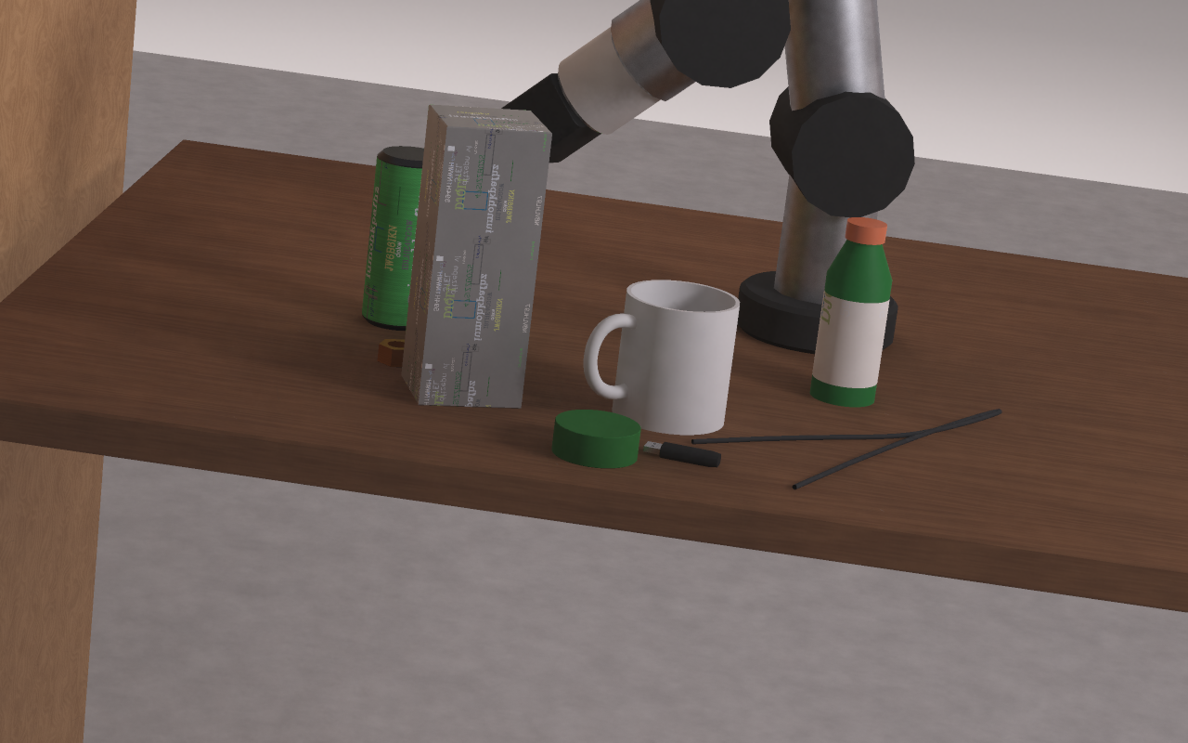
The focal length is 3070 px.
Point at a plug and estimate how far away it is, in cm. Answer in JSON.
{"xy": [684, 453], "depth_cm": 212.1}
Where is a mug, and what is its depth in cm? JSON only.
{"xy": [669, 356], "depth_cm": 216.6}
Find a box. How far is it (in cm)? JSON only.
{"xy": [475, 256], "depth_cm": 215.4}
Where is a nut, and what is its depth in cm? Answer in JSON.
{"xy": [391, 352], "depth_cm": 225.6}
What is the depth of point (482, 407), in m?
2.191
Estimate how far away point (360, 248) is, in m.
2.566
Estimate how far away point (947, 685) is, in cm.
386.1
